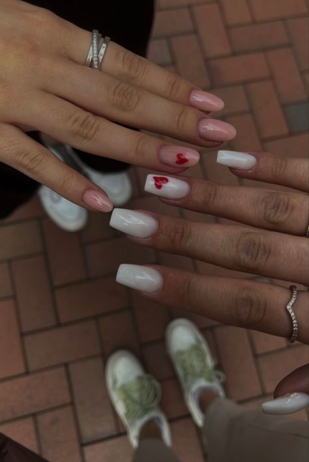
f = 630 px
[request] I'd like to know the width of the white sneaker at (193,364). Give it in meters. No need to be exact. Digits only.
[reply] 0.1
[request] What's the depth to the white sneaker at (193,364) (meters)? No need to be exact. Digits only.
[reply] 1.5
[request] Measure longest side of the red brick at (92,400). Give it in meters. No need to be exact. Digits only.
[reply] 0.2
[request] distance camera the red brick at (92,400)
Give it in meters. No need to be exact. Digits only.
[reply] 1.5
